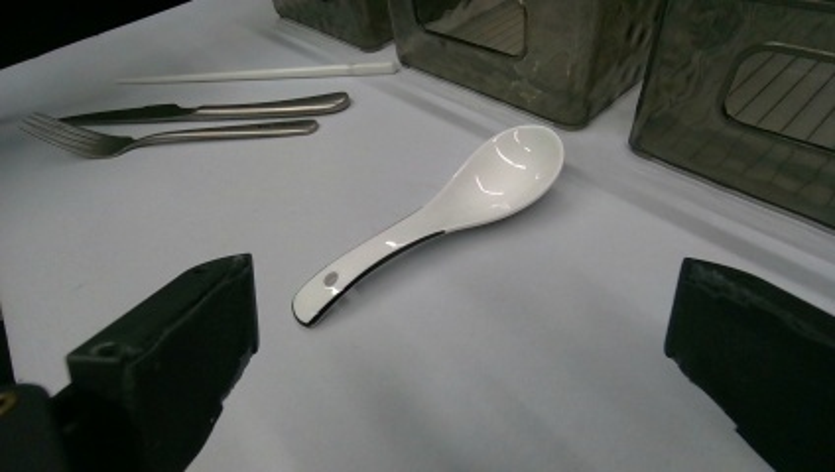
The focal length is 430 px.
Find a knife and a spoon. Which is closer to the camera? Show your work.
Knife: pixel (325, 103), depth ~ 27.4 cm
Spoon: pixel (509, 172), depth ~ 19.5 cm
Compare the depths: 19.5 < 27.4
Answer: spoon
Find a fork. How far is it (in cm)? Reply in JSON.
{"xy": [93, 144], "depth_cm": 28.7}
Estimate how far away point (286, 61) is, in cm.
33.8
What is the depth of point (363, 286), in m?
0.177
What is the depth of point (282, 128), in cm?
26.4
